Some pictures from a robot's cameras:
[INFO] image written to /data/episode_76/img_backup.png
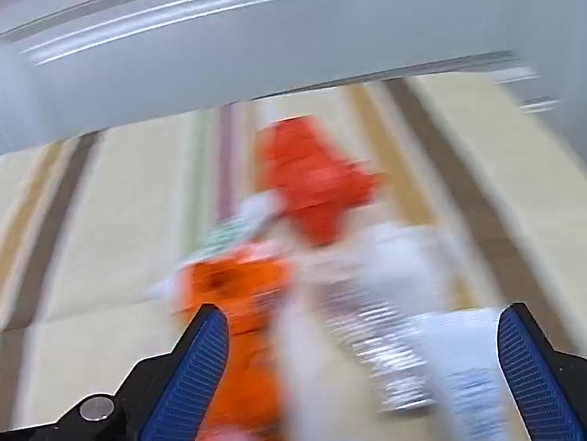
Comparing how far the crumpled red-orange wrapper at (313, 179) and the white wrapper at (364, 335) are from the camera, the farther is the crumpled red-orange wrapper.
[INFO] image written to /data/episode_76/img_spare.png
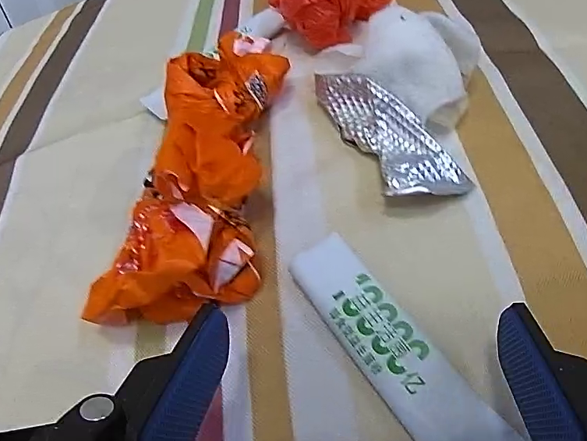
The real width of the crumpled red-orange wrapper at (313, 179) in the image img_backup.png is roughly 4.8 centimetres.
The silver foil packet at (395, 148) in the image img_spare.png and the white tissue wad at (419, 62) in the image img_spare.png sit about 3.8 centimetres from each other.
